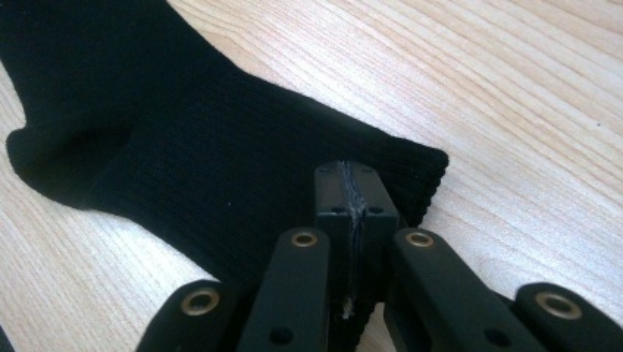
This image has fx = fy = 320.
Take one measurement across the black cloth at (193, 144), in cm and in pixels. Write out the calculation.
Actual span ≈ 7.5 cm
Endpoints: (151, 230), (233, 66)
Span in pixels = √((233 - 151)² + (230 - 66)²) = 183 px
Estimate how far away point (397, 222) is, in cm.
7.5
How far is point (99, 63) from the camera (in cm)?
14.6
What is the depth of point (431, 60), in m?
0.133
